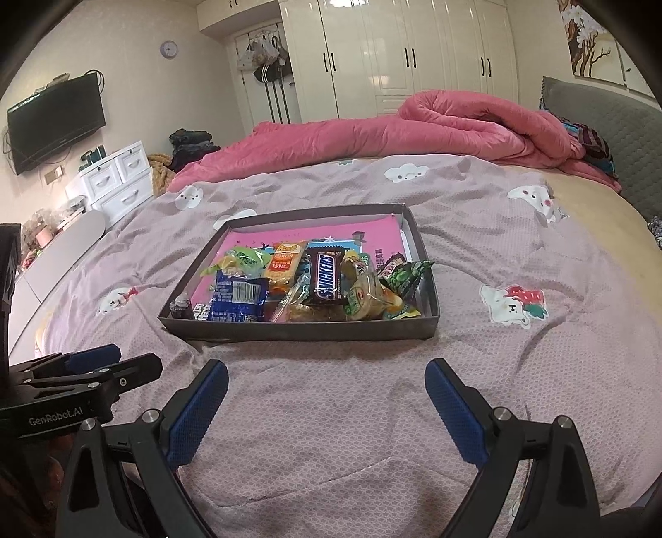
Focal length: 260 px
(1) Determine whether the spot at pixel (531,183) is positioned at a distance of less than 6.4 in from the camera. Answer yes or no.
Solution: No.
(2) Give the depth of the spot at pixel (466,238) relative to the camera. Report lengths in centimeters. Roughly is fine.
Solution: 30 cm.
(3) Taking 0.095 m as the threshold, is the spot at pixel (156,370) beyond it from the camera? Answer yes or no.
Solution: Yes.
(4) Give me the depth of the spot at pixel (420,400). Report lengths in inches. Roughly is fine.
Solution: 7 in.
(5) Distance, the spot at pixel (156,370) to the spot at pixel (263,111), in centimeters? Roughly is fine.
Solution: 363 cm.
